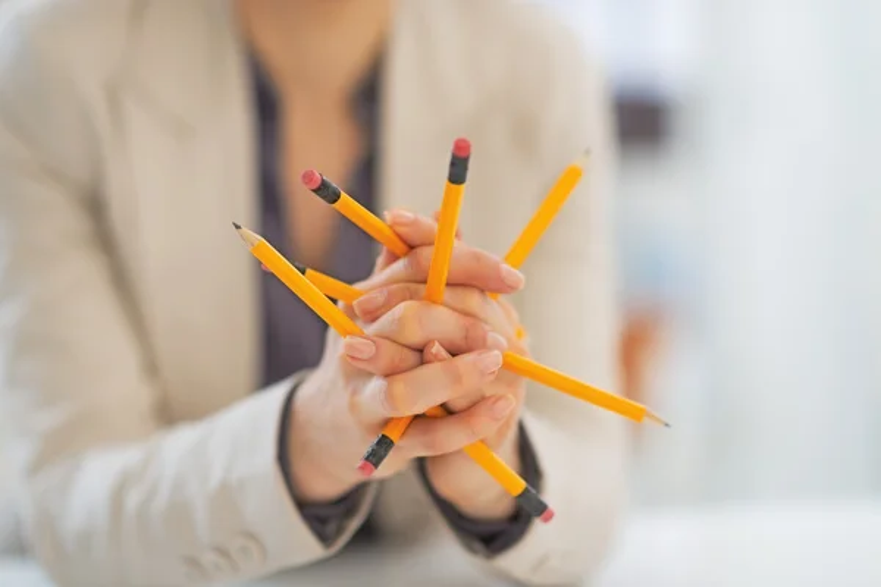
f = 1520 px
At what distance from the camera does the surface at <12, 138> appear? Reply in plain English. Seen from the camera, the surface at <12, 138> lies at a depth of 852 mm.
which one closer to camera, the bundle of pencils or the dark gray top? Reply in plain English. Depth-wise, of the bundle of pencils and the dark gray top, the nearer is the bundle of pencils.
If I'm looking through this camera, how far away is the surface at <445, 69>? Reply in plain English. The distance between the lens and the surface at <445, 69> is 889 mm.
Guess how far the surface at <84, 228> is from the lens. Reply in plain English. Measured from the camera, the surface at <84, 228> is 875 mm away.
